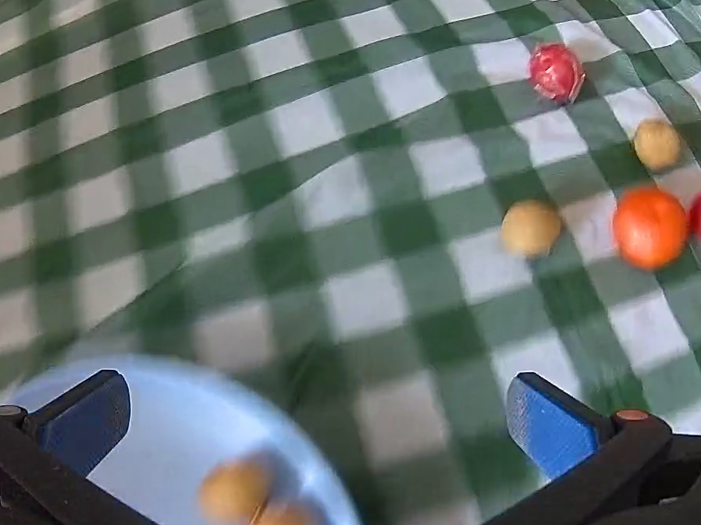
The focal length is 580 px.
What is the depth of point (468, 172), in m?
0.273
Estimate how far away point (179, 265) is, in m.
0.265
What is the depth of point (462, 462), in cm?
20.8
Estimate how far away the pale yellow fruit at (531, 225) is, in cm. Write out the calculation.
Real span ≈ 2.4 cm
Edge pixels: (522, 255), (539, 202)
Apparent span = √((539 - 522)² + (255 - 202)²) = 56 px
Distance from the camera = focal length · real span / apparent span = 580 · 2.4 / 56 = 24.9 cm
